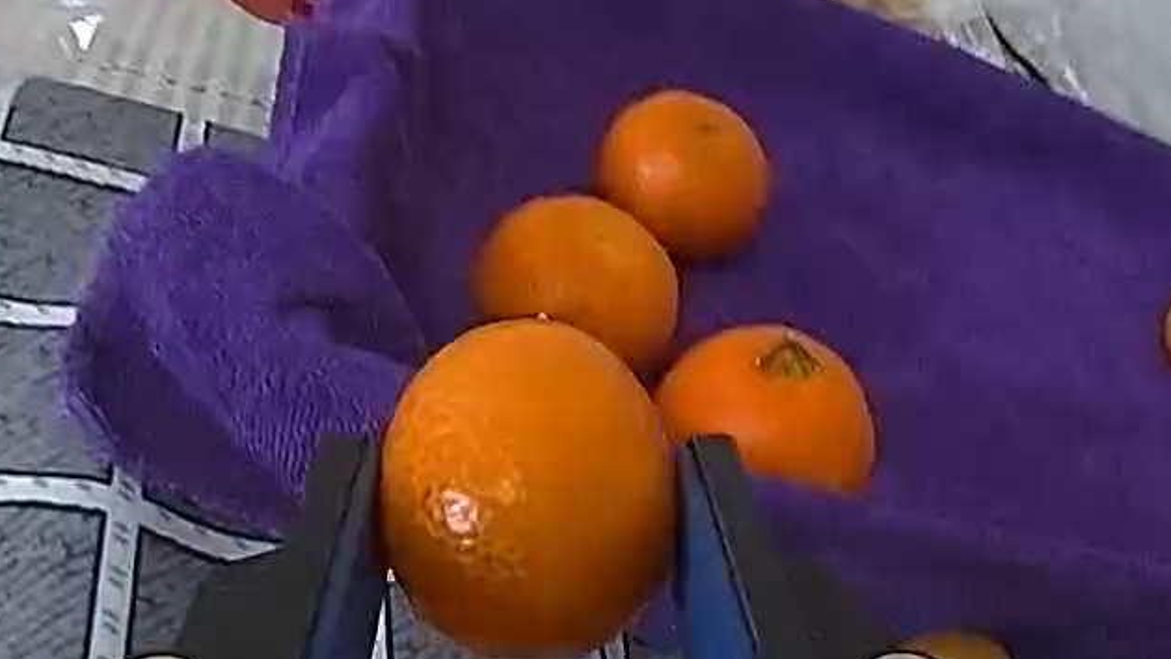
Give your best guess for how wide the round orange @ (527, 509) is. Reply in plain English.
The round orange @ (527, 509) is roughly 1 inch across.
Which is nearest the camera out of the round orange @ (527, 509) and the purple towel? Reply in plain English.
In the depth comparison of the round orange @ (527, 509) and the purple towel, the closer one is the round orange.
dist the large orange @ (568, 257) to the round orange @ (527, 509)? Reply in plain English.
The round orange @ (527, 509) lies at a distance from the large orange @ (568, 257) of about 4 inches.
